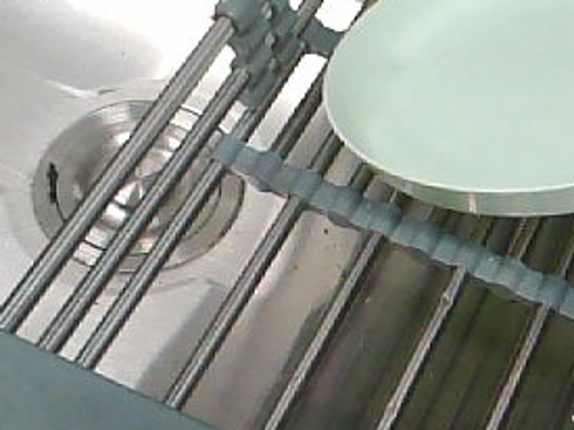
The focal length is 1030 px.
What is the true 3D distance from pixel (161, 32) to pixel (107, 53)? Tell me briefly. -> It comes to 0.032 m.
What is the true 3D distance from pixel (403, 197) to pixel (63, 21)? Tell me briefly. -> It comes to 0.288 m.
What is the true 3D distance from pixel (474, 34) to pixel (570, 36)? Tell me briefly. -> It comes to 0.042 m.
